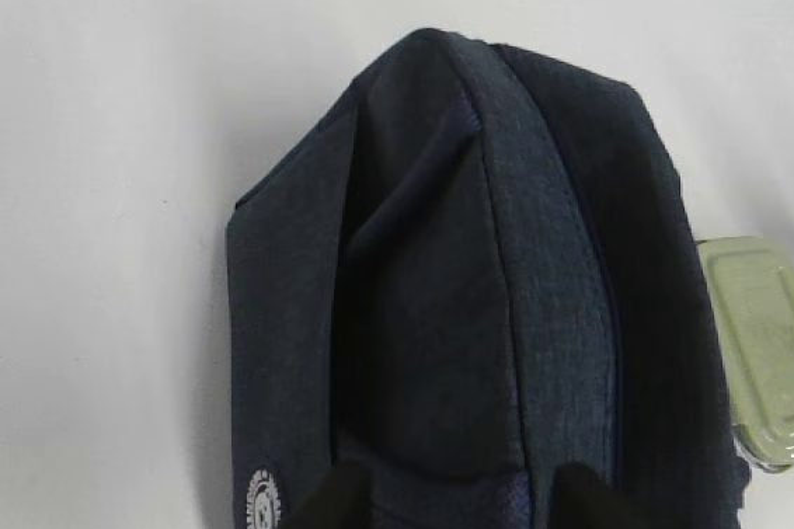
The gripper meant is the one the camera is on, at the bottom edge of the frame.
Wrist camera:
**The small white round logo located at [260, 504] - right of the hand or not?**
No

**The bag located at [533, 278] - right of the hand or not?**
Yes

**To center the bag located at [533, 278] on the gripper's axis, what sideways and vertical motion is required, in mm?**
Move the gripper 18 mm right and 21 mm up.

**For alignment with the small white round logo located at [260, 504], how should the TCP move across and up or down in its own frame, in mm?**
Go 72 mm left and 80 mm down.

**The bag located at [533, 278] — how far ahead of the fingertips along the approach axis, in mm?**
About 66 mm, forward only.

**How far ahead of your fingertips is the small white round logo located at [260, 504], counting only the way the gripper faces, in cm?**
11.0 cm from the fingertips.

